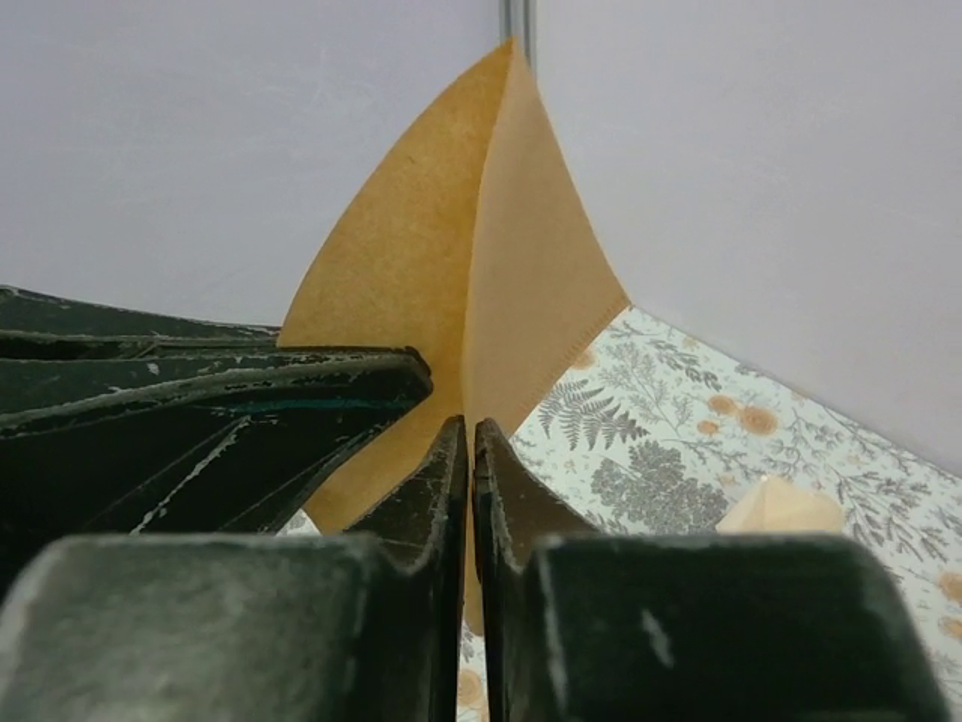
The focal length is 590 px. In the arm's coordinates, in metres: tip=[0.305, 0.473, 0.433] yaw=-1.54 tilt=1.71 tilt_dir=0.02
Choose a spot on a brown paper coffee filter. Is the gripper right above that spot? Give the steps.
Brown paper coffee filter: pixel (462, 256)
Spot straight below the gripper: (470, 432)
Error right in the image ≈ 0.002 m
Error up in the image ≈ 0.005 m
Image right, in the arm's axes = (cos(yaw), sin(yaw)) = (cos(-1.54), sin(-1.54)) = (0.031, -1.000)
Image up, in the arm's axes = (-sin(yaw), cos(yaw)) = (1.000, 0.031)
Move = error right × image right + error up × image up = 0.002 × (0.031, -1.000) + 0.005 × (1.000, 0.031) = (0.005, -0.002) m
Goal = tip + move = (0.305, 0.473) + (0.005, -0.002) = (0.310, 0.471) m
Distance to move = √(0.005² + (-0.002)²) = 0.005 m
Lined up (within 0.02 m)? 0.005 < 0.02, so yes
